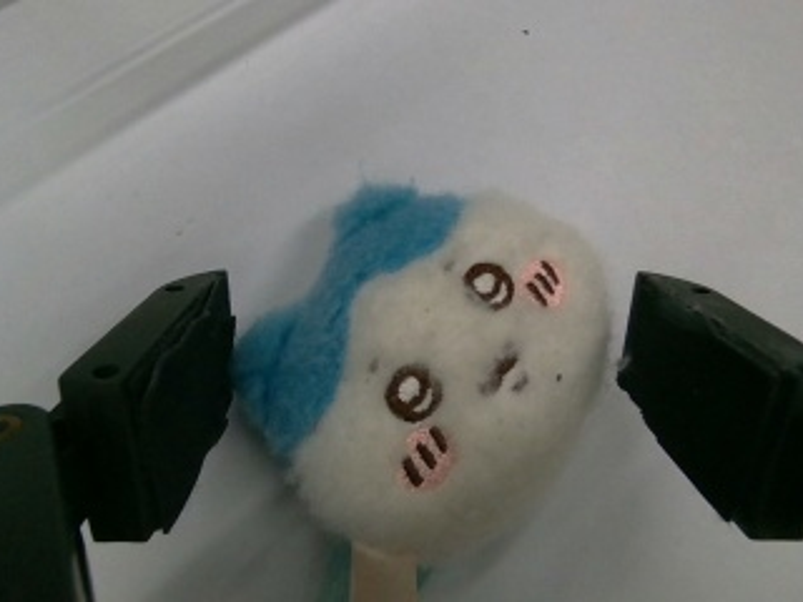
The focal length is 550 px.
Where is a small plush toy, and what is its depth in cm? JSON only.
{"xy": [427, 387], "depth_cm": 8.3}
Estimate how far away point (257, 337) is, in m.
0.088
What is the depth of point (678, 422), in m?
0.084
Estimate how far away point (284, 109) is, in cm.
12.3
